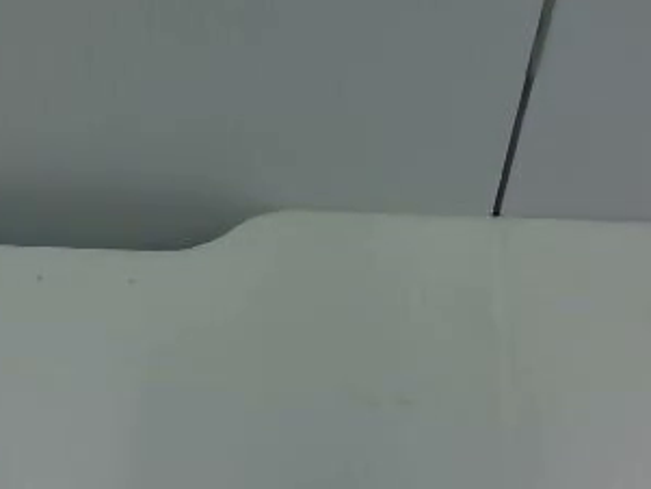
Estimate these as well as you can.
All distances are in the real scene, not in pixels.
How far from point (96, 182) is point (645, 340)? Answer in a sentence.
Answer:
I get 27.2 centimeters.
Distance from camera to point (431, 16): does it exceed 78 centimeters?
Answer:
No.
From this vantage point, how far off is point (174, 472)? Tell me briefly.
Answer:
56.4 centimeters or so.
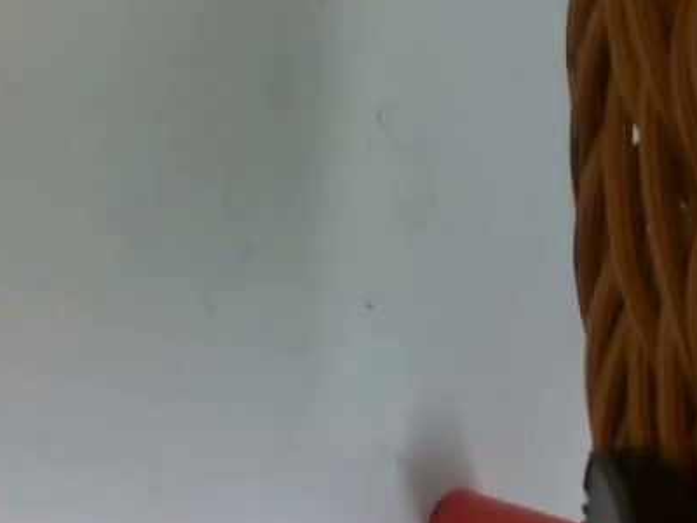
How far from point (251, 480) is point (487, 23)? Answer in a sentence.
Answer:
I get 20.3 centimeters.
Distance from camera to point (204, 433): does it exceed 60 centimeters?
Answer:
No.
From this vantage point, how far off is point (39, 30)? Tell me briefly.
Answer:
33.1 centimeters or so.
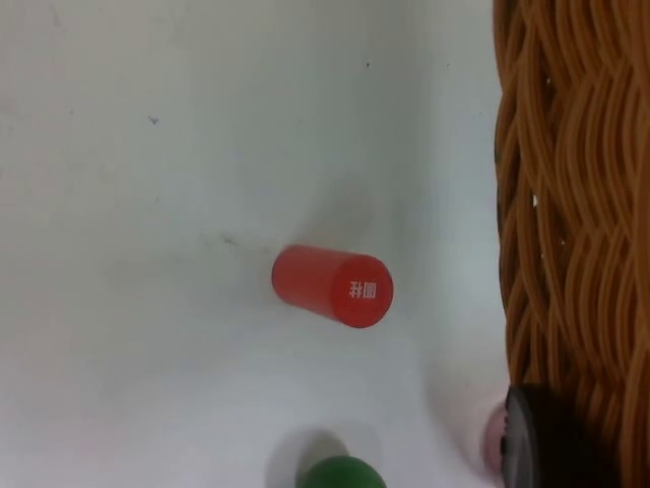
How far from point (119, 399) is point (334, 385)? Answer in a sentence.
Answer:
I get 10.0 centimeters.
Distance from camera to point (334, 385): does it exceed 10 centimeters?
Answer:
Yes.
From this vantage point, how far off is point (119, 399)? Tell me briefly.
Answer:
25.7 centimeters or so.
